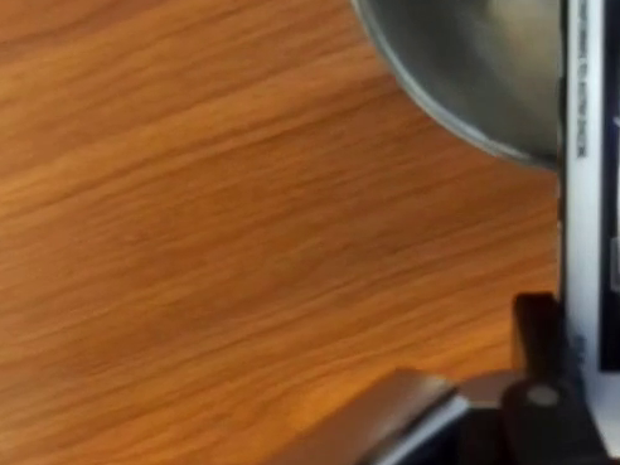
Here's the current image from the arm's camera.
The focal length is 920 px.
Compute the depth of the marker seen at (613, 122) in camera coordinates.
14.3 cm
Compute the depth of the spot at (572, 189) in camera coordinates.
14.9 cm
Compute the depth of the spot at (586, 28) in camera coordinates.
14.3 cm
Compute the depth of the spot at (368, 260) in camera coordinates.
27.4 cm
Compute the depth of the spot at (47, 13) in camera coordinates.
23.0 cm
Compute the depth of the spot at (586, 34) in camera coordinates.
14.3 cm
